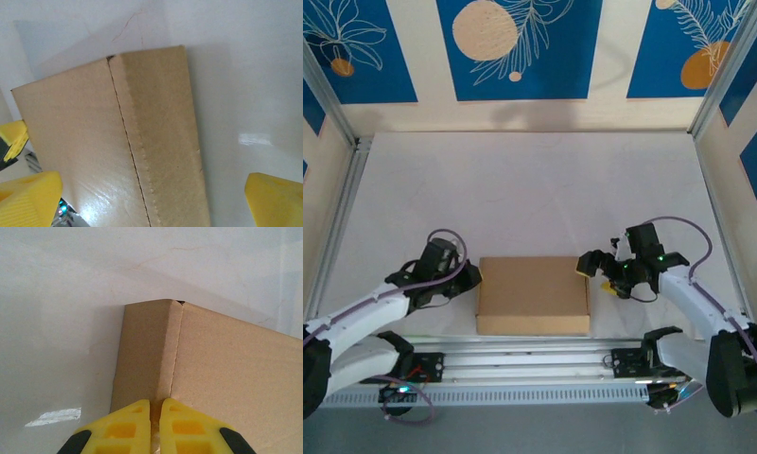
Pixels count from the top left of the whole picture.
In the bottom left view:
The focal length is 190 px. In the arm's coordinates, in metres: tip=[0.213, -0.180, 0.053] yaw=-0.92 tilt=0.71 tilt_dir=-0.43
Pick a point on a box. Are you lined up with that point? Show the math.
Box: at (227, 369)
Spot straight below the gripper: (130, 393)
Offset right in the picture ≈ 0.052 m
Offset up in the picture ≈ 0.013 m
Picture right, in the arm's axes = (cos(yaw), sin(yaw)) = (cos(-0.92), sin(-0.92)) = (0.606, -0.796)
Picture up, in the arm's axes = (-sin(yaw), cos(yaw)) = (0.796, 0.606)
Move = offset right × picture right + offset up × picture up = 0.052 × (0.606, -0.796) + 0.013 × (0.796, 0.606) = (0.042, -0.034) m
Goal = tip + move = (0.213, -0.180) + (0.042, -0.034) = (0.255, -0.214) m
Length of the move = √(0.042² + (-0.034)²) = 0.054 m
Lined up (within 0.02 m)? 0.054 ≥ 0.02, so no
